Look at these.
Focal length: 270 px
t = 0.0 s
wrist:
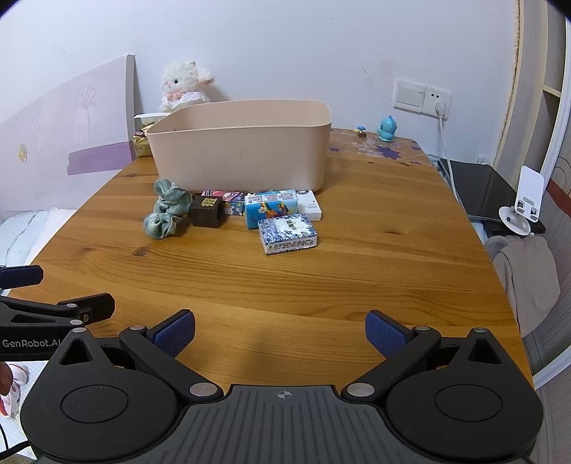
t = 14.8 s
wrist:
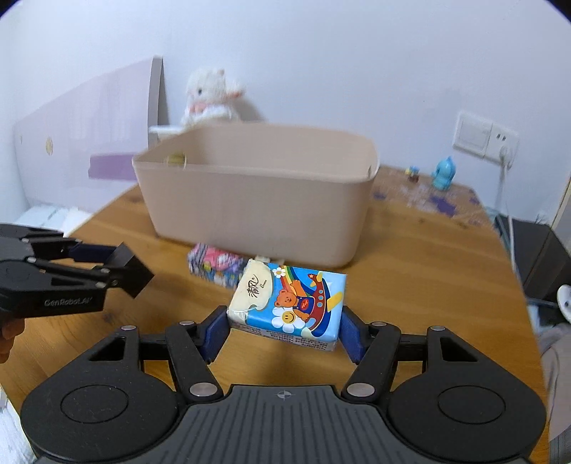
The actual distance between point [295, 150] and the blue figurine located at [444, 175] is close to 336 mm.
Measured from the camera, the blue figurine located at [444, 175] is 486 mm away.
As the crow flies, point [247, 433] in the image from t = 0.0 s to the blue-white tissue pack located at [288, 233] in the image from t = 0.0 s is 279 mm.
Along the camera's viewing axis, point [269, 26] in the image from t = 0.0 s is 529 mm out.
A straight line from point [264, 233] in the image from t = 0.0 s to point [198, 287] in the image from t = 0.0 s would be 101 mm long.
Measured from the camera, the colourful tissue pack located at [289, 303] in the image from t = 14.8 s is 133 mm away.
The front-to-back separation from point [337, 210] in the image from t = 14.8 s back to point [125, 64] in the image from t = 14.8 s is 354 mm.
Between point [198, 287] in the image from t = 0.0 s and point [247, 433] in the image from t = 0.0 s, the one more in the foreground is point [247, 433] in the image from t = 0.0 s.
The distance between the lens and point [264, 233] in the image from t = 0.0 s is 319 mm.
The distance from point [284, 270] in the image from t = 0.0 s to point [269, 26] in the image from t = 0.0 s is 664 mm.
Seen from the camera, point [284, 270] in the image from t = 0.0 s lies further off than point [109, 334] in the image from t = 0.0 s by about 78 mm.
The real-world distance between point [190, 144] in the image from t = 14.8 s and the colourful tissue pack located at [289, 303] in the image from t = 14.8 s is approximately 381 mm.
